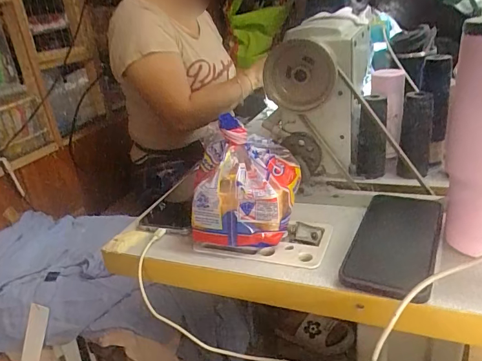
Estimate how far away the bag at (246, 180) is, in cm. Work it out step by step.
Endpoints: (229, 112), (229, 247)
Actual size ≈ 15.9 cm
Size in the image = 247 − 112 = 135 px
Focal length ≈ 380 px
Depth = focal length × actual size ÷ size in the image = 380 × 15.9 ÷ 135 = 44.8 cm
